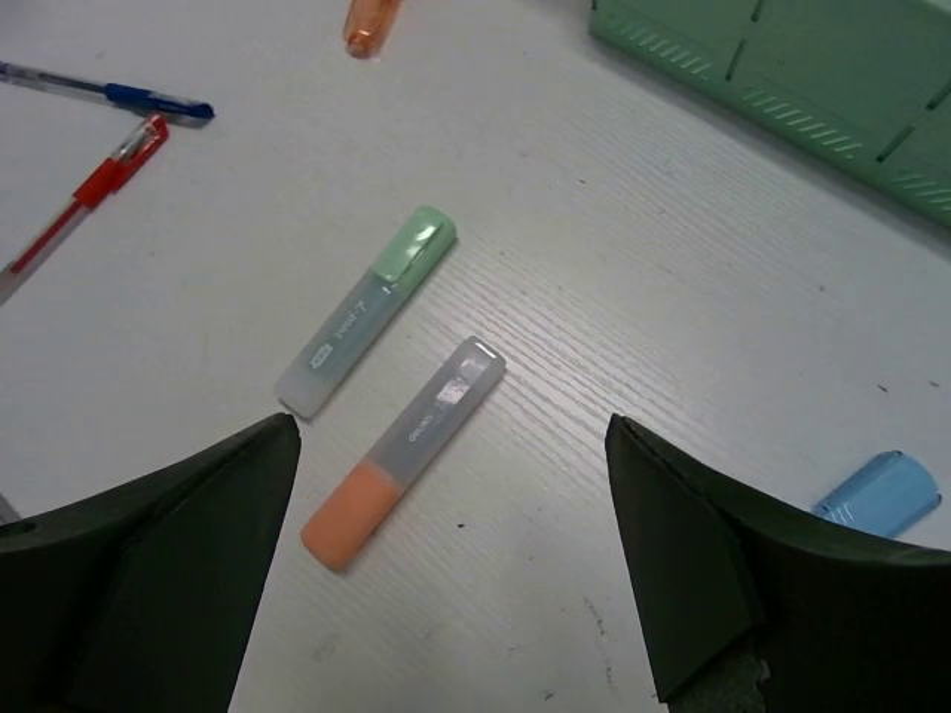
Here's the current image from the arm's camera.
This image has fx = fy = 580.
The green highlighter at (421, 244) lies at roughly 27.9 centimetres from the camera.
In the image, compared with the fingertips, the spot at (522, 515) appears lower.
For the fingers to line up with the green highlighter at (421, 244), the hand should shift 2.1 centimetres to the left.
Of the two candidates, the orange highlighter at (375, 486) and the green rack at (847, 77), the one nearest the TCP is the orange highlighter.
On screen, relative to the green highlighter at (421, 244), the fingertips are lower.
